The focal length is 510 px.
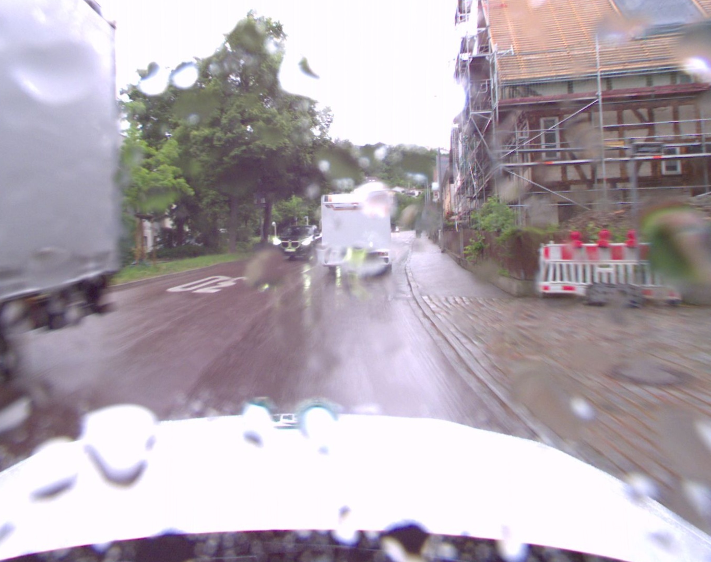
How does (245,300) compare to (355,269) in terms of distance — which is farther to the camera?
(355,269)

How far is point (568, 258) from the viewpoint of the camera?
10.2 meters

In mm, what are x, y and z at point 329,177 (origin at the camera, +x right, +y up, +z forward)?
(-1865, 6548, 32056)

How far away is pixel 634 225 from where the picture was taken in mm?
11152

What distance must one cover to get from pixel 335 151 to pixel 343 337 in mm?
18758

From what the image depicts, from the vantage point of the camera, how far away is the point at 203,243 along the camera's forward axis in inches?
1319

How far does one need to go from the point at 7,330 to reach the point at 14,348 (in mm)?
206

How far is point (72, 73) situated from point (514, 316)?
7.28 meters

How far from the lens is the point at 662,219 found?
1117 centimetres

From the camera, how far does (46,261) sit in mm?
4220

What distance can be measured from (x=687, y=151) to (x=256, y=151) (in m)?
15.9

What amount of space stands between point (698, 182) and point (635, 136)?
2.99 metres

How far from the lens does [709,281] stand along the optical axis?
30.3 feet

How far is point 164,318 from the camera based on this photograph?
27.6ft

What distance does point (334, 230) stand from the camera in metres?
16.0

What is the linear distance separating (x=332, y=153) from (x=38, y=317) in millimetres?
29265

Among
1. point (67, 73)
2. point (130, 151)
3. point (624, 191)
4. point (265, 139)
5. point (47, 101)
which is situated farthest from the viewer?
point (265, 139)

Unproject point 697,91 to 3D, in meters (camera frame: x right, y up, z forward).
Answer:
(10.53, 5.94, 17.00)

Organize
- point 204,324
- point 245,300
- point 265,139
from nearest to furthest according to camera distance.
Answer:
point 204,324 → point 245,300 → point 265,139

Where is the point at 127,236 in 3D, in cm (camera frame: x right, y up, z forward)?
(-295, 55, 611)

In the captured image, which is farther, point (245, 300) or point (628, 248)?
point (245, 300)

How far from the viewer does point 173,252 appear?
3032 centimetres

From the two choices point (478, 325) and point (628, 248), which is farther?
point (628, 248)
